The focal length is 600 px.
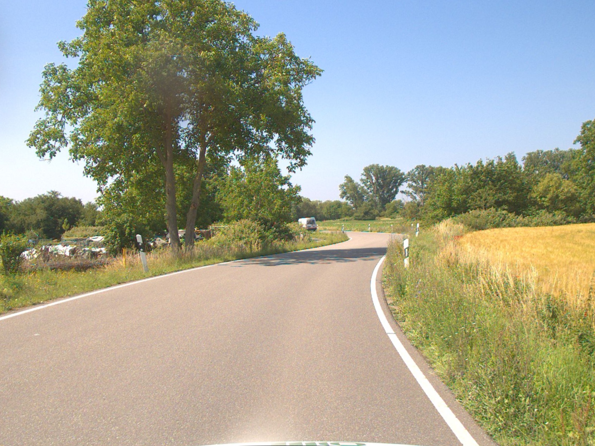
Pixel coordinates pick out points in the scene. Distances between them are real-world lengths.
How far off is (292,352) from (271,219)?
148 ft

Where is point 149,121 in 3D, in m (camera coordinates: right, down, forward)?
(-6.30, -4.12, 25.45)

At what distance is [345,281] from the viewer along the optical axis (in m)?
15.1

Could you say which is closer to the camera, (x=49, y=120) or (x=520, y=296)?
(x=520, y=296)

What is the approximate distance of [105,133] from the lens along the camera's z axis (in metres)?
22.9

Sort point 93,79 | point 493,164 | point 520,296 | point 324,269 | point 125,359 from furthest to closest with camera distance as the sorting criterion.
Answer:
point 493,164 > point 93,79 > point 324,269 > point 520,296 > point 125,359

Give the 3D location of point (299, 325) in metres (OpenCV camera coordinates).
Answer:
(0.04, 1.44, 8.89)

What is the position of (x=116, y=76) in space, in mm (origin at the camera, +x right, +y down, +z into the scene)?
(-6094, -4716, 20064)

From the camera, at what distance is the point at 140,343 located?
7.33 meters

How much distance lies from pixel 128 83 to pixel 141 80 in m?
0.56

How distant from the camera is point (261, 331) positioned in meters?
8.38

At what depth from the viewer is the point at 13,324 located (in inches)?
328

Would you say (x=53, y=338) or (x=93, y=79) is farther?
(x=93, y=79)

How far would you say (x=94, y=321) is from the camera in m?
8.69

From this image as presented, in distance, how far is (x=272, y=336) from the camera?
7.92 meters

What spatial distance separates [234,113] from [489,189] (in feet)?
130

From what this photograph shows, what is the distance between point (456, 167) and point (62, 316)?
56.5m

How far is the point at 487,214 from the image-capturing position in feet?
172

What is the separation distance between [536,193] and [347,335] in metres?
56.9

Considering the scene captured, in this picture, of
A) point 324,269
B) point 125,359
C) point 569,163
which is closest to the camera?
point 125,359

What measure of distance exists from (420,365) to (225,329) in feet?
9.77

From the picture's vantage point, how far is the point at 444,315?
23.0 ft
